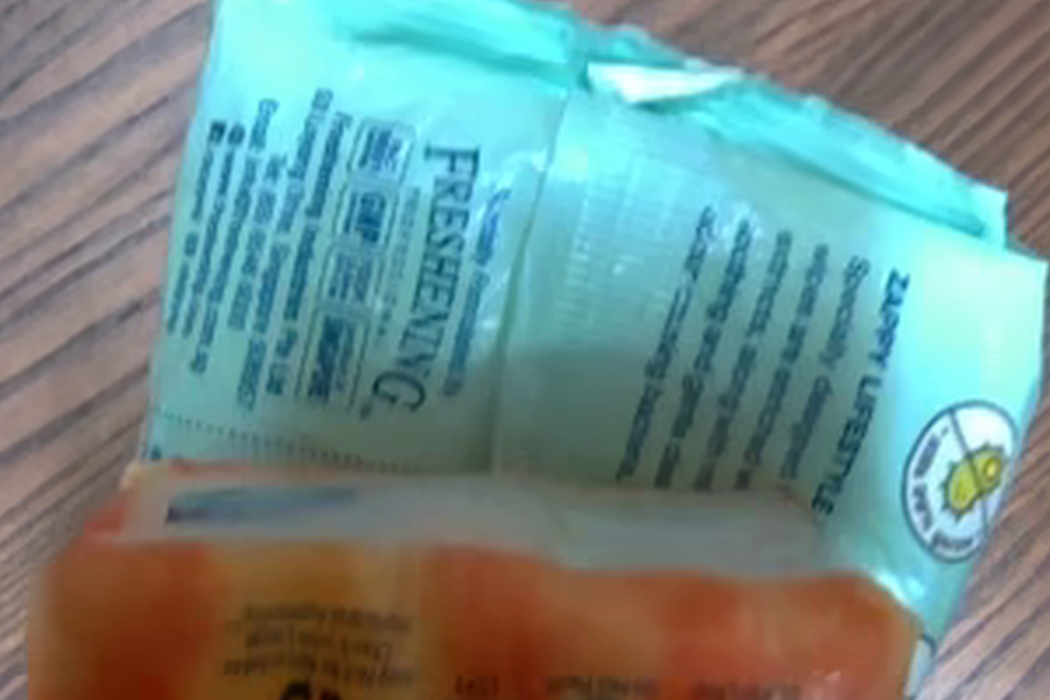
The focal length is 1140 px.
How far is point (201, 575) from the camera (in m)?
0.07
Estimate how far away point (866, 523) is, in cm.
8.9
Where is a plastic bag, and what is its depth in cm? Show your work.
Location: (561, 257)
Endpoints: (187, 151), (1042, 350)
Apparent size = sqrt((1042 - 187)^2 + (350 - 151)^2) = 878 px
Real size: about 6.9 cm
Distance = focal length * real size / apparent size = 1140 * 6.9 / 878 = 9.0 cm
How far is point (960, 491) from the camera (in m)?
0.09
